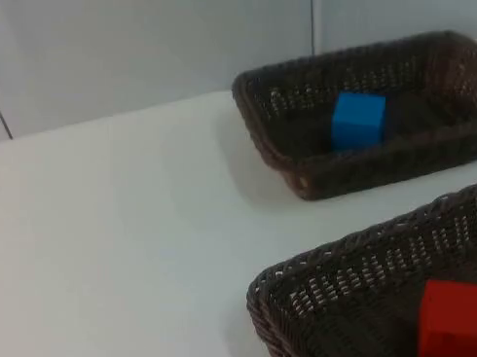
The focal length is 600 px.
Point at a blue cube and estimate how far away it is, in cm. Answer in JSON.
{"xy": [358, 120], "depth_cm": 60.5}
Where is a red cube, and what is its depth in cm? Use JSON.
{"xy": [458, 326], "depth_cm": 42.7}
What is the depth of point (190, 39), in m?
0.72
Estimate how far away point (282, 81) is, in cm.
68.7
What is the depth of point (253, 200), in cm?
63.0
